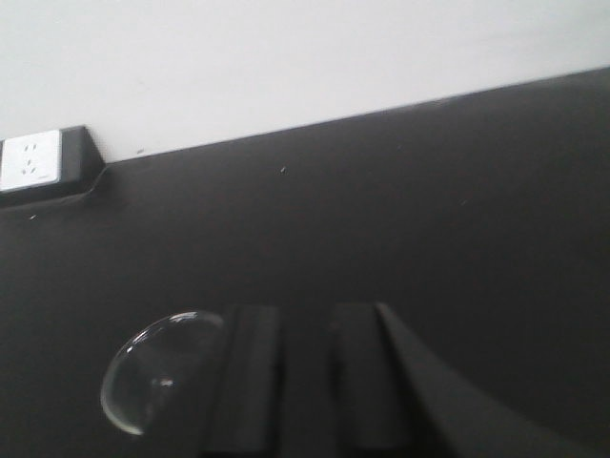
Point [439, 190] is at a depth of 519 mm.
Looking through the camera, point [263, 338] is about 96 mm away.
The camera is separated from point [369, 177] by 564 mm.
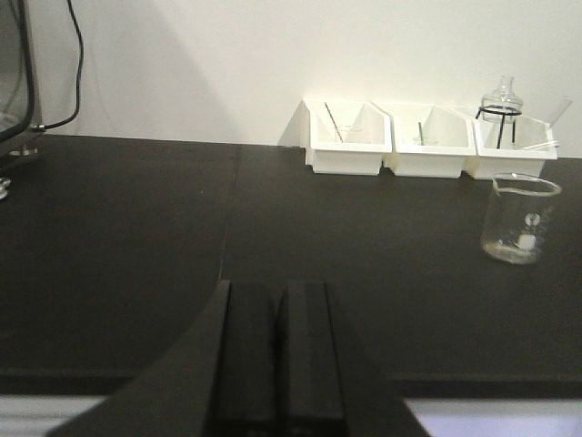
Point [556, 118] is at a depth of 1058 mm.
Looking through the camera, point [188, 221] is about 620 mm away.
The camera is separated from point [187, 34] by 957 mm.
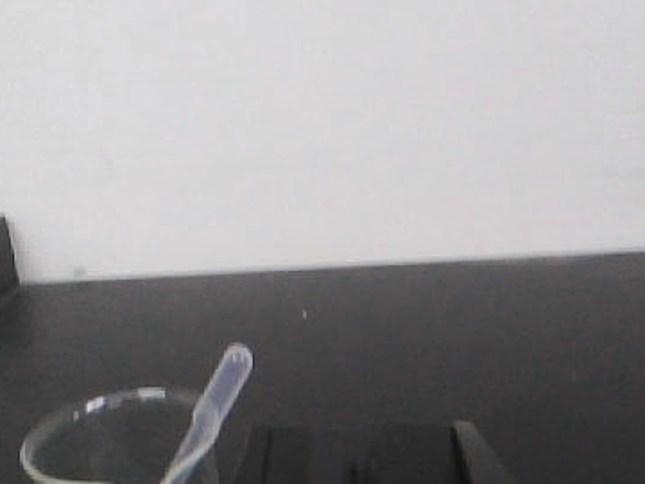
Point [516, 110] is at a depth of 803 mm.
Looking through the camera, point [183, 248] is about 849 mm away.
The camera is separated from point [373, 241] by 842 mm.
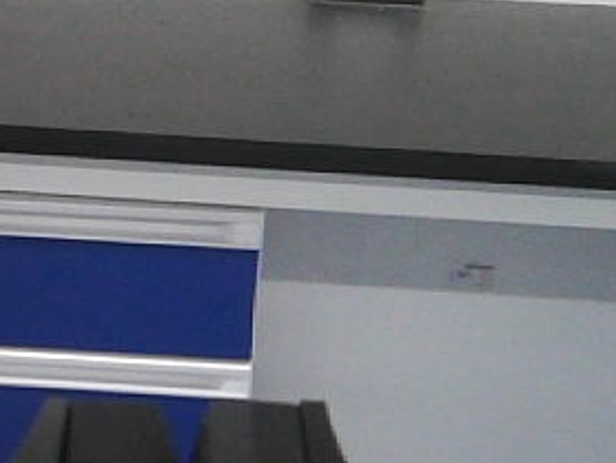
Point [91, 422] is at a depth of 111 mm.
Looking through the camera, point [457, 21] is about 1347 mm away.
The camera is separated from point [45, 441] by 104 mm.
